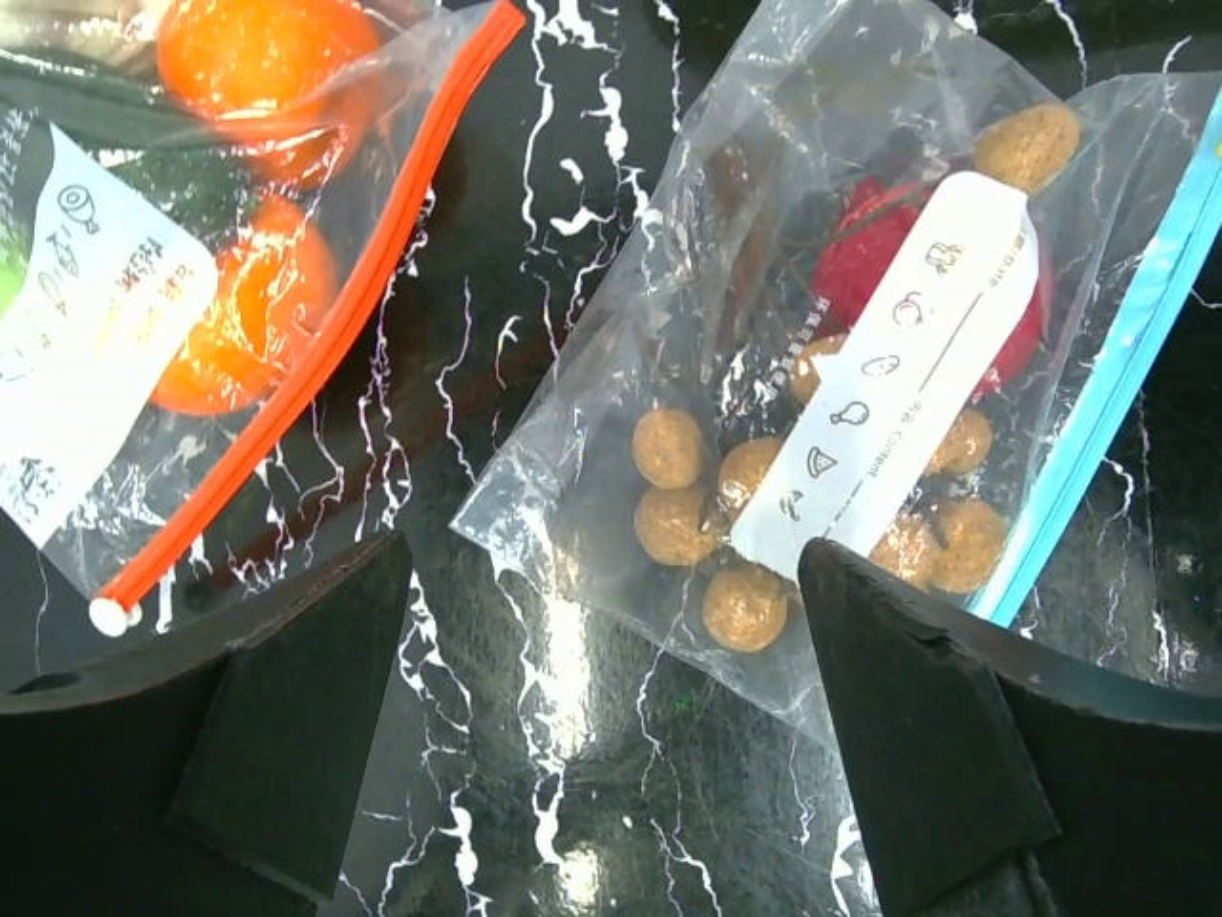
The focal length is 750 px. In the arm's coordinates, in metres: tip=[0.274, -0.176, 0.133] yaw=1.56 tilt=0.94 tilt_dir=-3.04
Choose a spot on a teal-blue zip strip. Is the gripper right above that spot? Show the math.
Teal-blue zip strip: pixel (1135, 344)
Spot straight below the gripper: (660, 541)
Error right in the image ≈ 0.136 m
Error up in the image ≈ 0.057 m
Image right, in the arm's axes = (cos(yaw), sin(yaw)) = (cos(1.56), sin(1.56)) = (0.011, 1.000)
Image up, in the arm's axes = (-sin(yaw), cos(yaw)) = (-1.000, 0.011)
Move = error right × image right + error up × image up = 0.136 × (0.011, 1.000) + 0.057 × (-1.000, 0.011) = (-0.056, 0.137) m
Target = tip + move = (0.274, -0.176) + (-0.056, 0.137) = (0.218, -0.039) m
Length of the move = √((-0.056)² + 0.137²) = 0.148 m
Lined up (within 0.02 m)? 0.148 ≥ 0.02, so no
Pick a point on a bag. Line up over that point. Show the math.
Bag: pixel (745, 381)
Spot straight below the gripper: (660, 541)
Error right in the image ≈ 0.030 m
Error up in the image ≈ 0.057 m
Image right, in the arm's axes = (cos(yaw), sin(yaw)) = (cos(1.56), sin(1.56)) = (0.011, 1.000)
Image up, in the arm's axes = (-sin(yaw), cos(yaw)) = (-1.000, 0.011)
Move = error right × image right + error up × image up = 0.030 × (0.011, 1.000) + 0.057 × (-1.000, 0.011) = (-0.057, 0.031) m
Target = tip + move = (0.274, -0.176) + (-0.057, 0.031) = (0.217, -0.145) m
Length of the move = √((-0.057)² + 0.031²) = 0.065 m
Lined up before moving (within 0.02 m)? 0.065 ≥ 0.02, so no
